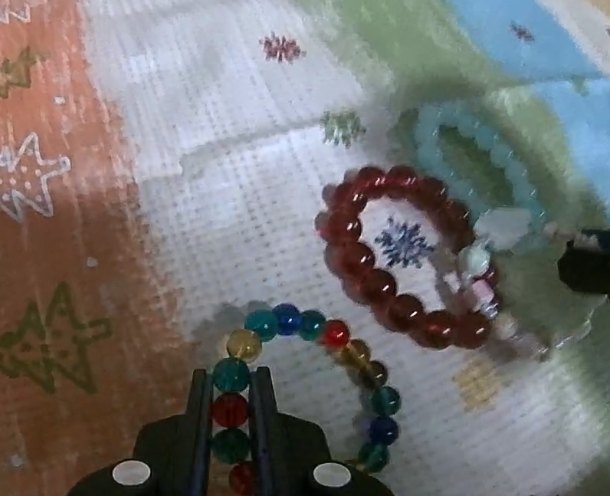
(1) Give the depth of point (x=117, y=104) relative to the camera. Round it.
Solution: 18 centimeters
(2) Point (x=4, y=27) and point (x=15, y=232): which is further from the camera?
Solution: point (x=4, y=27)
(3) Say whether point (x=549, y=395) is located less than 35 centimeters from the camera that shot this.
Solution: yes
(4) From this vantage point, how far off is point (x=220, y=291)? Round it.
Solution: 15 centimeters
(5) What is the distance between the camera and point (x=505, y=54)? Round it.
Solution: 26 centimeters
